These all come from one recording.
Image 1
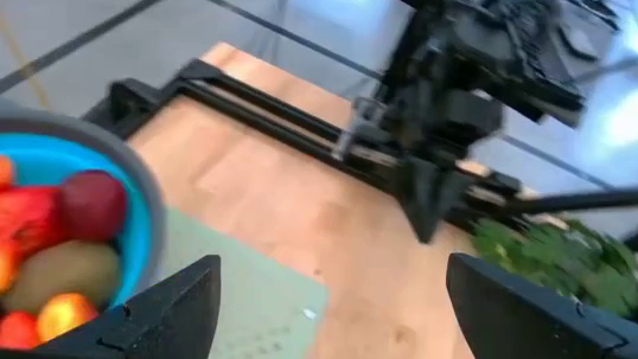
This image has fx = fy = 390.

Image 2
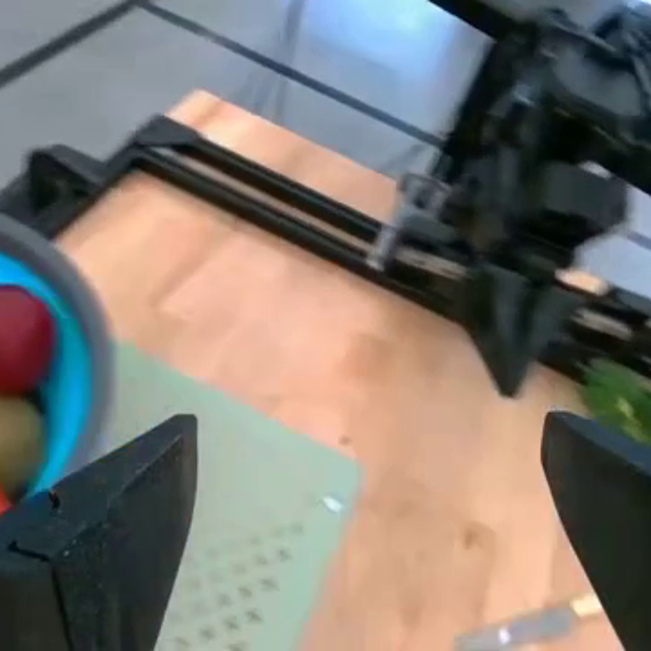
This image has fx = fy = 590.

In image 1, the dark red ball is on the left.
